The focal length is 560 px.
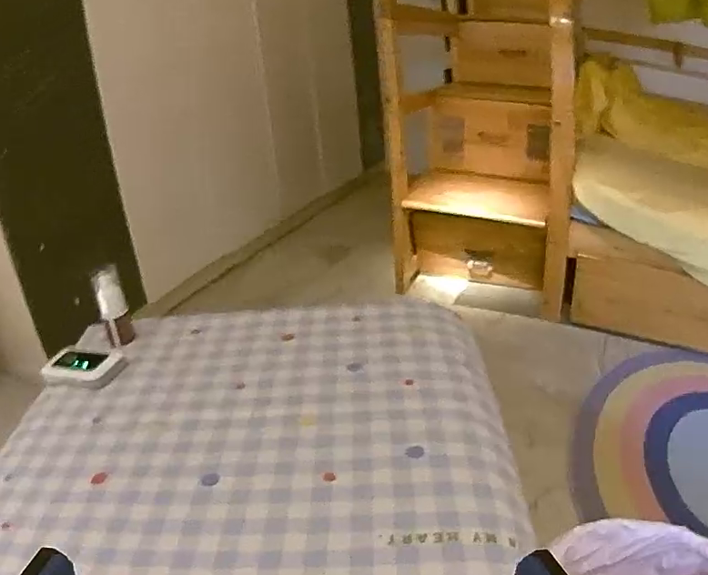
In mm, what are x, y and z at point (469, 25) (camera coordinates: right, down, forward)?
(438, -988, 1901)

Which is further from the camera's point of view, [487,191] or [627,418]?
[487,191]

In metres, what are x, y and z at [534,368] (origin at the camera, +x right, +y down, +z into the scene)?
(0.428, 0.178, 1.269)

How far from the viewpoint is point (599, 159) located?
57.76 inches

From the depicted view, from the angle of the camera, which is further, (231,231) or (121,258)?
(231,231)

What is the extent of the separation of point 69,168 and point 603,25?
2.32m

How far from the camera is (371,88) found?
274.8 cm

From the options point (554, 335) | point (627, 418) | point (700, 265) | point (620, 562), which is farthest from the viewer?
point (554, 335)

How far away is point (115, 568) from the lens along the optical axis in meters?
0.32

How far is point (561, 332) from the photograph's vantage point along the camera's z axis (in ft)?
4.64

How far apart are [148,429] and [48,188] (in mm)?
983

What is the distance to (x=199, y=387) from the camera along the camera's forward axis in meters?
0.52

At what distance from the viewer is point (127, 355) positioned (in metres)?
0.59

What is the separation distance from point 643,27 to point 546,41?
82.7cm

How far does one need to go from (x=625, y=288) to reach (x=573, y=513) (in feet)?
2.26

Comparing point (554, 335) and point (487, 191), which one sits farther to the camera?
point (487, 191)

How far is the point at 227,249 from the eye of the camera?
6.197ft

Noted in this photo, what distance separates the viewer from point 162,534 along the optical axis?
351 millimetres

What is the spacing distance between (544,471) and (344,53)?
2097mm

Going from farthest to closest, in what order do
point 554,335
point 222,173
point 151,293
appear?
point 222,173, point 151,293, point 554,335

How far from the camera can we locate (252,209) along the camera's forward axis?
198.8cm

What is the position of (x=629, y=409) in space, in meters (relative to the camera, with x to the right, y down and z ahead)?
(0.607, 0.237, 1.104)

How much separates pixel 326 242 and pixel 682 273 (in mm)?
1262
